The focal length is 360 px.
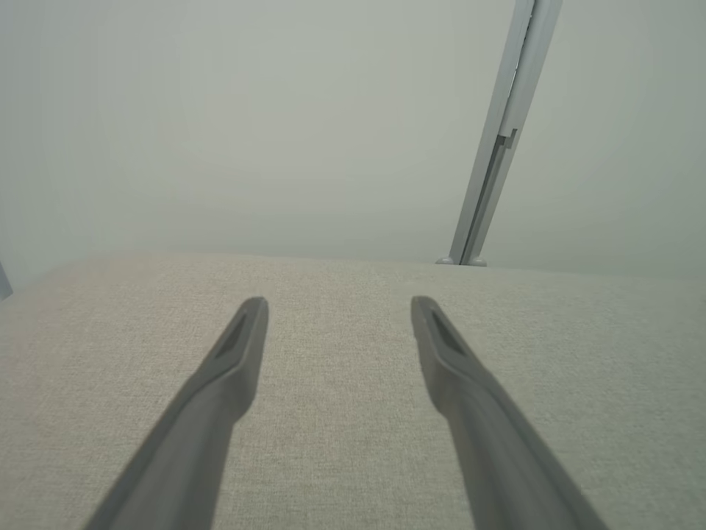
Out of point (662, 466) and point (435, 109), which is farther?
point (435, 109)

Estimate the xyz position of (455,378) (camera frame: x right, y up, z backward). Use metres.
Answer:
(0.021, -0.024, -0.075)

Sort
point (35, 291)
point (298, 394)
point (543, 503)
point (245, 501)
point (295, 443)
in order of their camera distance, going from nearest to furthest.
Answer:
1. point (543, 503)
2. point (245, 501)
3. point (295, 443)
4. point (298, 394)
5. point (35, 291)

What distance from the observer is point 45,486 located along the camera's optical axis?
0.174 m

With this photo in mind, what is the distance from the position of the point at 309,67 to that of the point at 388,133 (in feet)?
0.556

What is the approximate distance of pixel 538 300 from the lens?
15.50 inches

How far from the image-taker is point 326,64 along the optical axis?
59.4 centimetres

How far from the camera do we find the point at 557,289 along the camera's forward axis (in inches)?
16.71

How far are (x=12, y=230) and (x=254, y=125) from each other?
0.532 m

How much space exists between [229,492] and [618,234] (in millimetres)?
883

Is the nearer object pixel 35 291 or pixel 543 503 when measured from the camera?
pixel 543 503

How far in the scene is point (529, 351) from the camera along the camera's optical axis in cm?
30.5

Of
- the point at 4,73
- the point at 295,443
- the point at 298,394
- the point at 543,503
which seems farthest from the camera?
the point at 4,73

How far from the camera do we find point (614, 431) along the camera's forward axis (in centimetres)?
23.8

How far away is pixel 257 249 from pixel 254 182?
13.2 centimetres

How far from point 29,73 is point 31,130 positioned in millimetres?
91

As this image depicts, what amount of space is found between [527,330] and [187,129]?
0.603 m

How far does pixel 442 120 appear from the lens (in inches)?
25.46

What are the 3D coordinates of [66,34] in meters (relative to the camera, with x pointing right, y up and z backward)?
(-0.441, 0.356, -0.539)

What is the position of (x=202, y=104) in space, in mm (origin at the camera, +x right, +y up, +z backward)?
(-250, 267, -603)

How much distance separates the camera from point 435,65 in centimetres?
60.9

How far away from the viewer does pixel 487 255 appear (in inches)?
30.67

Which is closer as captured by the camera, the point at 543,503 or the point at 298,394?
the point at 543,503
